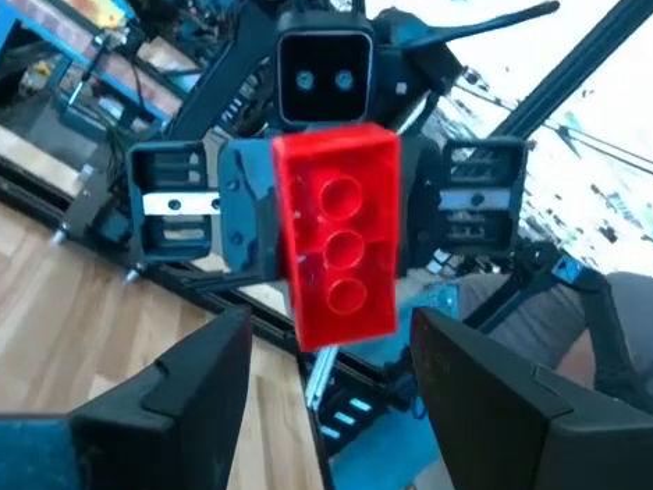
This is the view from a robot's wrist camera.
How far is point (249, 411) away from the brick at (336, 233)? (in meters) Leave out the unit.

0.519

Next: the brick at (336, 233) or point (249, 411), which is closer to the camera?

brick at (336, 233)

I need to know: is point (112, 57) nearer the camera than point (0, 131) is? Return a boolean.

false

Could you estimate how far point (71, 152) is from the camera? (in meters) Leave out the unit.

2.204

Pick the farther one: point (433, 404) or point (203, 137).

point (203, 137)

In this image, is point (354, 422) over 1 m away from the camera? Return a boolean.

false

